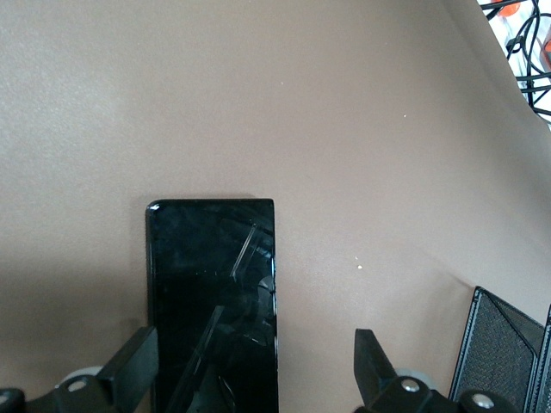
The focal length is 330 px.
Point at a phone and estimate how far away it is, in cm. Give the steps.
Pixel: (211, 247)
Edge pixels: (148, 307), (276, 305)
Size in the image = √((276 − 148)² + (307 − 305)²) = 128 px
Real size ≈ 7.2 cm
Depth = focal length × real size ÷ size in the image = 330 × 7.2 ÷ 128 = 18.6 cm
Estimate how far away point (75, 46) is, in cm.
15.2
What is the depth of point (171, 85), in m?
0.176
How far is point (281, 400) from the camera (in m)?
0.221
